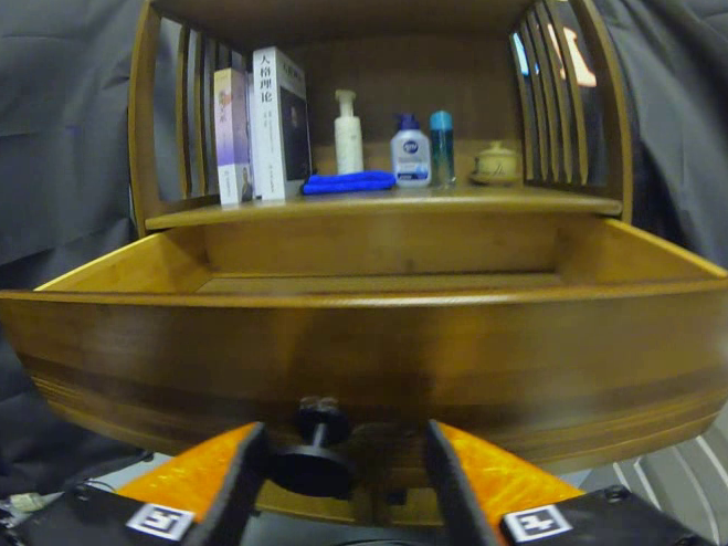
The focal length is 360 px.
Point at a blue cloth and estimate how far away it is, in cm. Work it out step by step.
Position in the image: (348, 182)
Opposite edges: (301, 186), (396, 179)
Apparent span = √((396 - 301)² + (186 - 179)²) = 95 px
Real span ≈ 13.8 cm
Distance from the camera = focal length × real span / apparent span = 360 × 13.8 / 95 = 52.3 cm
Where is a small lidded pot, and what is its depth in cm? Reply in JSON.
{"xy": [495, 164], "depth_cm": 51.3}
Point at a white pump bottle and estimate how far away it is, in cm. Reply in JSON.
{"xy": [348, 134], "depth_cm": 53.3}
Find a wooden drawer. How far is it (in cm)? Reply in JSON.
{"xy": [392, 360], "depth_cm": 14.6}
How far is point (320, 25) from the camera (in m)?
0.484
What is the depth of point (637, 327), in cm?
12.8
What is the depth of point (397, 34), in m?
0.534
